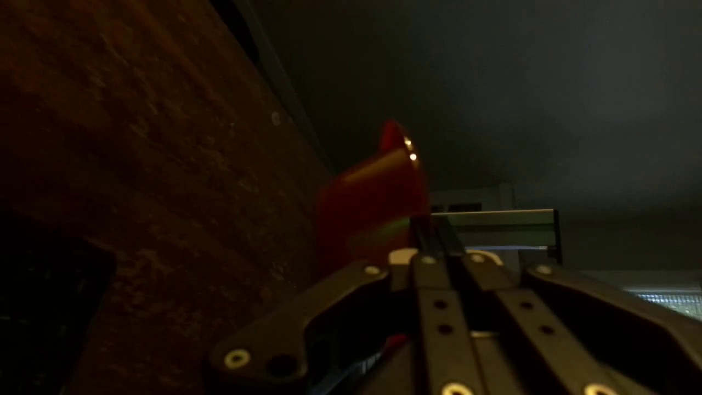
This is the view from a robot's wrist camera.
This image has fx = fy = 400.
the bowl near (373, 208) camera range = 185 millimetres
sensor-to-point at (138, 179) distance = 236 millimetres
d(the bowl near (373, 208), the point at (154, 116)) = 158 millimetres
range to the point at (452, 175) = 2116 millimetres
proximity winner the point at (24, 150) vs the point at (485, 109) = the point at (24, 150)
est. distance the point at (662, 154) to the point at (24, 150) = 2093 millimetres
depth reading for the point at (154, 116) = 250 millimetres
